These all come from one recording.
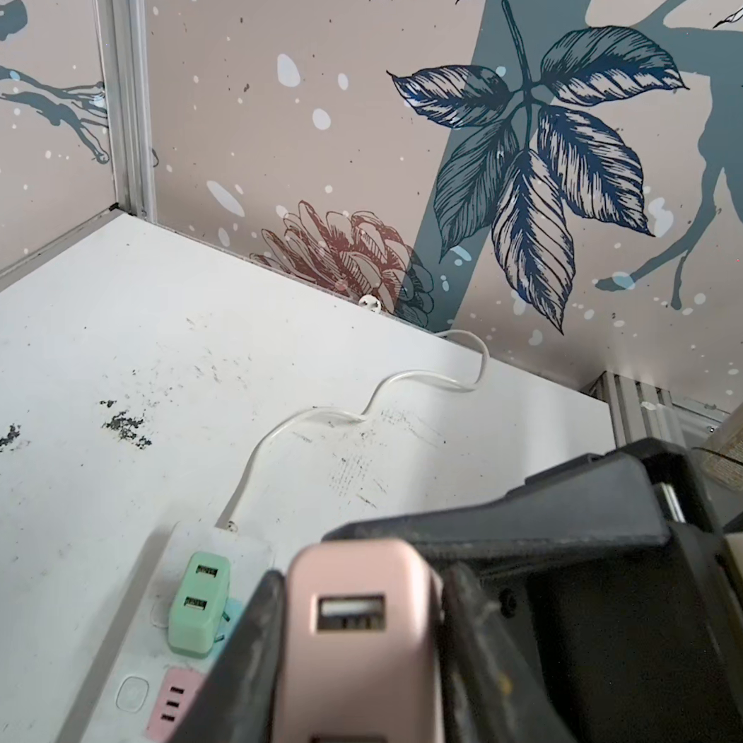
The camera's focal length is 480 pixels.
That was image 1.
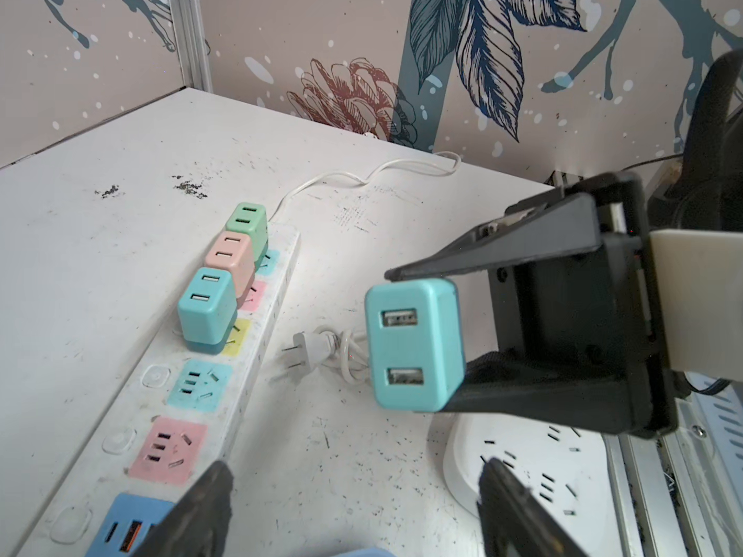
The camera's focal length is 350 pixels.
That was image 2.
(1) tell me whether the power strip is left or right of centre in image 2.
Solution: left
